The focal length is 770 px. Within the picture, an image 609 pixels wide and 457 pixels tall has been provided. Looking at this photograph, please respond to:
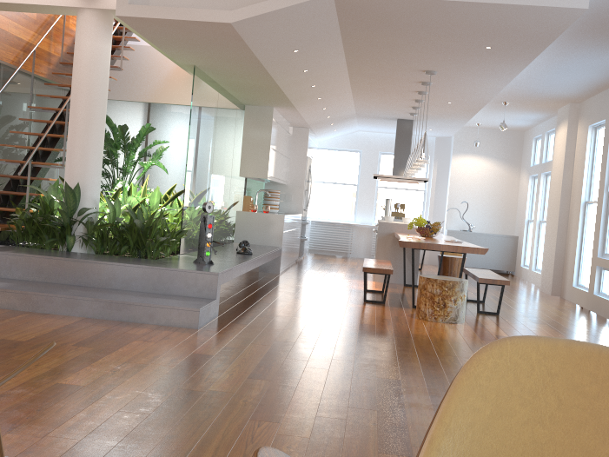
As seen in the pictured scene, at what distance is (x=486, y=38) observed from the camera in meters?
6.60

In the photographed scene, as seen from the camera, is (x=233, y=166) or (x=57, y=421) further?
(x=233, y=166)

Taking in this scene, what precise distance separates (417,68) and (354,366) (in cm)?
432

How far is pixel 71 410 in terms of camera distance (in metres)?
3.35

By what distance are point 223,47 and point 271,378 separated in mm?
3368

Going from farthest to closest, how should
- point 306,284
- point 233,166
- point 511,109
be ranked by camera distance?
point 511,109 > point 233,166 > point 306,284

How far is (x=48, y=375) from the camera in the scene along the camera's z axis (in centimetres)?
392

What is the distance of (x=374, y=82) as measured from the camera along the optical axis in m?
9.32

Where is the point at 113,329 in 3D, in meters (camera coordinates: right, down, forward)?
(-1.33, 0.70, 5.34)

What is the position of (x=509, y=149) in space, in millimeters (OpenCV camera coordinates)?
(3897, -1495, 14700)

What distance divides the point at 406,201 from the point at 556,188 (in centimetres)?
468

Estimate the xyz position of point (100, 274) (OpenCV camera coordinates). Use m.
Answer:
(-1.68, 0.38, 6.33)

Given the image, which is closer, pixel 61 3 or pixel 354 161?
pixel 61 3

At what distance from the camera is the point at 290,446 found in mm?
3135

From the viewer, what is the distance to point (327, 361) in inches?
193

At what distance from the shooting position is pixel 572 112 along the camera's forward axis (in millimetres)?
10787

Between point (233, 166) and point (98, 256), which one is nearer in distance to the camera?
point (98, 256)

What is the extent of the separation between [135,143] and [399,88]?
3.50 m

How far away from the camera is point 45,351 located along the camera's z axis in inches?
83.3

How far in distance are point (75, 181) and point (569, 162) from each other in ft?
22.8

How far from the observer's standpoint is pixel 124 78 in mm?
11277

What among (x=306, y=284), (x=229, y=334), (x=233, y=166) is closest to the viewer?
(x=229, y=334)

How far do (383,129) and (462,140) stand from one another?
1.53 meters
